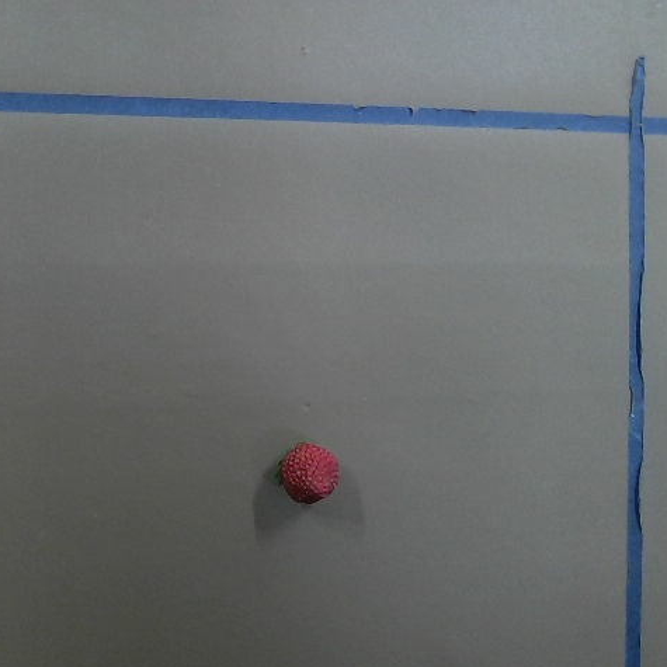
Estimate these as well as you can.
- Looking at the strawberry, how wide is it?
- 3.0 centimeters
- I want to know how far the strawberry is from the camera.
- 32.5 centimeters
